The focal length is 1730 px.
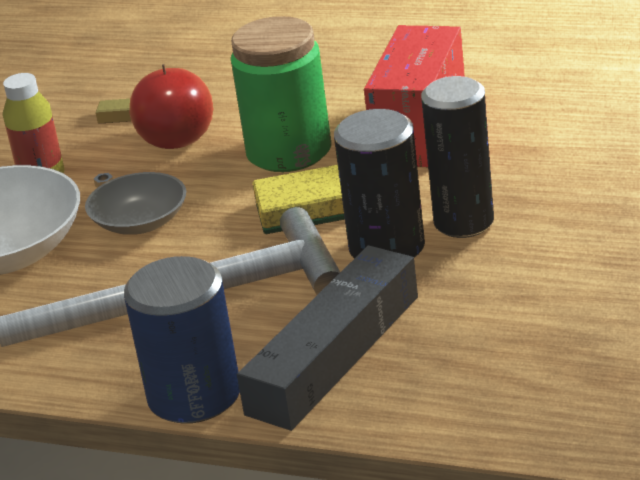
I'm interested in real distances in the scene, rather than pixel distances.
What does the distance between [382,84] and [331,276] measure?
228mm

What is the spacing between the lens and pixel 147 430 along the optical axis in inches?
52.23

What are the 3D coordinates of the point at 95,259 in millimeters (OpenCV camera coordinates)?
(-199, 17, 1536)

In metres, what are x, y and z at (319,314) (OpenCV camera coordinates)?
(0.000, 0.058, 1.353)

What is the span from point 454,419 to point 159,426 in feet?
0.742

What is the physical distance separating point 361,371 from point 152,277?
0.601 feet

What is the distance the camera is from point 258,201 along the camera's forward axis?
5.050ft

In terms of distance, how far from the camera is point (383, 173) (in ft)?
4.647

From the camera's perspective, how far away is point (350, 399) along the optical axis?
4.352 ft

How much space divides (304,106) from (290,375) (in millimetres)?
371

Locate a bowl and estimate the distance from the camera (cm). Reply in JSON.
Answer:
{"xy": [136, 202], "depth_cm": 160.1}

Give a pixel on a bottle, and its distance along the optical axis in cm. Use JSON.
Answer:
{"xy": [30, 124], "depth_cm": 162.3}

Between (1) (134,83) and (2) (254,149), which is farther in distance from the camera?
(1) (134,83)

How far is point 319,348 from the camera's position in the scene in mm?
1316

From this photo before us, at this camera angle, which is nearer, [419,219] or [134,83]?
[419,219]

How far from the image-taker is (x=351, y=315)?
1.347 meters

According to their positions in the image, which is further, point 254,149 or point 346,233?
point 254,149

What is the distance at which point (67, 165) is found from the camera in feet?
5.527

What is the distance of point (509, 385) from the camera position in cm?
131.8
